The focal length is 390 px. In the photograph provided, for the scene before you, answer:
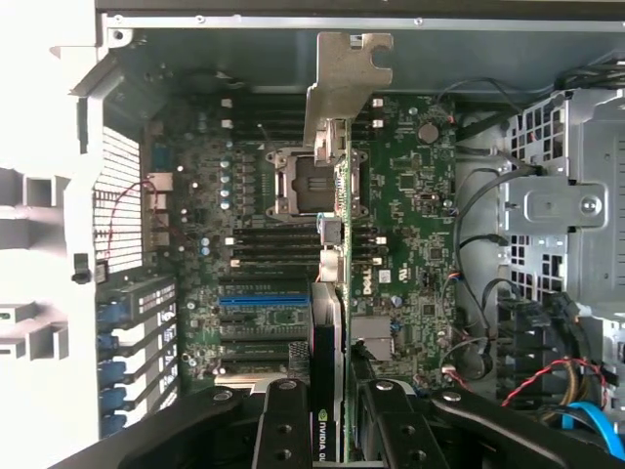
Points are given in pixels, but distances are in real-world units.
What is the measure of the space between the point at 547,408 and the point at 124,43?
39.4 centimetres

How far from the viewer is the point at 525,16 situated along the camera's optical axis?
243 millimetres

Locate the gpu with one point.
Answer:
[334,249]

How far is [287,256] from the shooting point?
388 millimetres

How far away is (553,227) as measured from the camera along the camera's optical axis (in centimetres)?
32.0

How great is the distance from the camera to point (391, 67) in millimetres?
327

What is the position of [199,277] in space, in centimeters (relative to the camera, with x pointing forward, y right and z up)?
(39.0, -11.4, -3.9)

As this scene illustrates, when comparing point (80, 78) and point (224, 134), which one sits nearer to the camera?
point (80, 78)

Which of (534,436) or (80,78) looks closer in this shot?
(534,436)

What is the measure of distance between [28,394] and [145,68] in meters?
0.363

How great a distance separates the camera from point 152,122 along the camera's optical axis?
0.362m

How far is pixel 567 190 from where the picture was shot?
31.9 centimetres

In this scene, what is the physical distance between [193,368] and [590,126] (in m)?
0.427

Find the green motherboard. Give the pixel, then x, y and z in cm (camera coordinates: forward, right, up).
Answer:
[411,215], at (39.5, 10.3, 2.4)

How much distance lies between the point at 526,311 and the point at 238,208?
27.6 centimetres

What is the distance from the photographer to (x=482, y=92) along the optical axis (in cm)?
38.0

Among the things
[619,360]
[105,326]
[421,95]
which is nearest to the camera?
[105,326]

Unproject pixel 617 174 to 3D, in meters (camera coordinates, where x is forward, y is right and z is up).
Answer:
(0.320, 0.258, 0.054)

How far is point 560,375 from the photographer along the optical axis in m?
0.325
